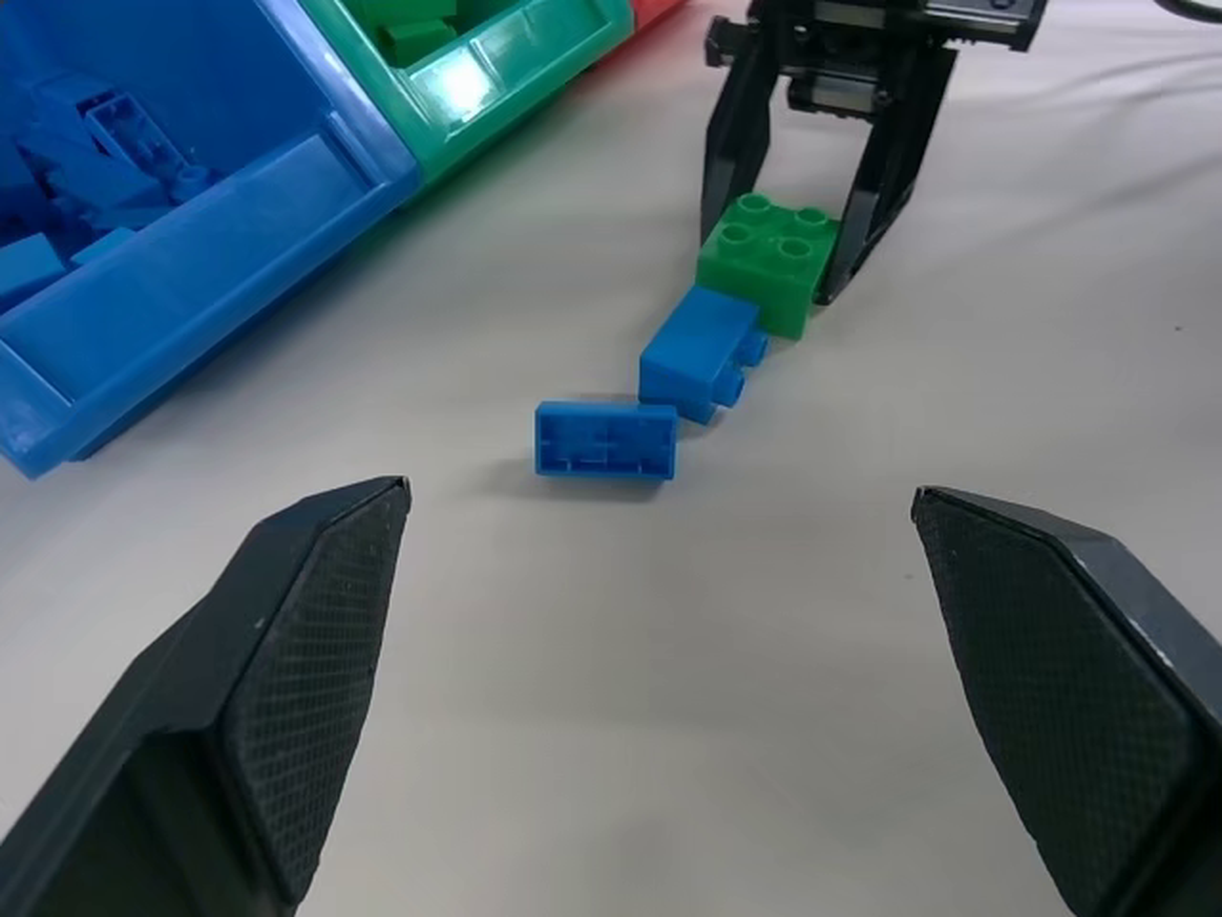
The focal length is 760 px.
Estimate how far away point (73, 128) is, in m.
0.25
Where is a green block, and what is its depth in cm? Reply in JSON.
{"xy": [766, 256], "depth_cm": 19.2}
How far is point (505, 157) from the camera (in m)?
0.27
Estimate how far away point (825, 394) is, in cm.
18.8
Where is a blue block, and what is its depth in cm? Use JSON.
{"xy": [694, 362], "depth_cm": 17.7}
